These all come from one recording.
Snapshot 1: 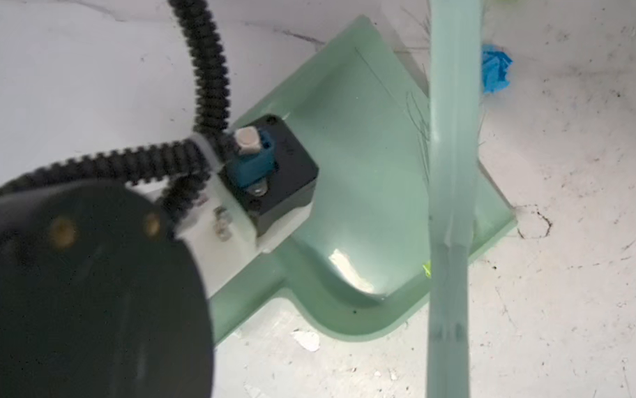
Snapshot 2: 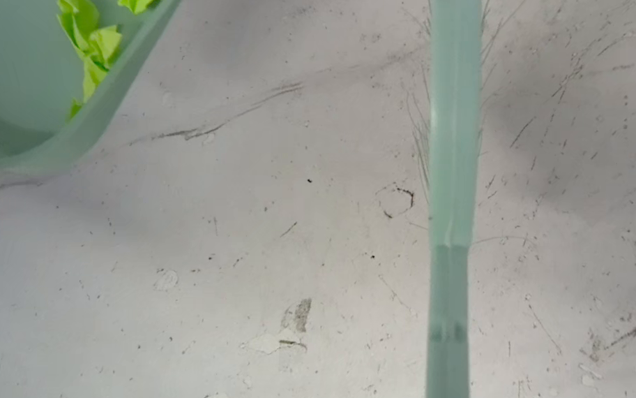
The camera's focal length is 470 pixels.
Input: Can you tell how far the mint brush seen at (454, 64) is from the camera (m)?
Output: 0.086 metres
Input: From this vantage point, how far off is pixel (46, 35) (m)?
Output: 0.257 metres
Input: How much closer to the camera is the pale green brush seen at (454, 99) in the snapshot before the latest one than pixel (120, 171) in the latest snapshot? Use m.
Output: 0.310 metres
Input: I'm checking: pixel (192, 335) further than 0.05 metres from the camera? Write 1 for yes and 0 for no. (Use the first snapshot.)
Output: 1
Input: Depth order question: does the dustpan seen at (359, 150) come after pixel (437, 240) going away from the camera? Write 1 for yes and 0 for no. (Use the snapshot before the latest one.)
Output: 1
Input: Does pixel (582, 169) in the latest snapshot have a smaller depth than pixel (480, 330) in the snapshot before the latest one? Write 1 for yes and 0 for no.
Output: 1
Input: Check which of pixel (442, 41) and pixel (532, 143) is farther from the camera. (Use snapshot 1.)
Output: pixel (532, 143)
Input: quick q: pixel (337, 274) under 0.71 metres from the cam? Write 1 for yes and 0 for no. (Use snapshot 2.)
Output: 1
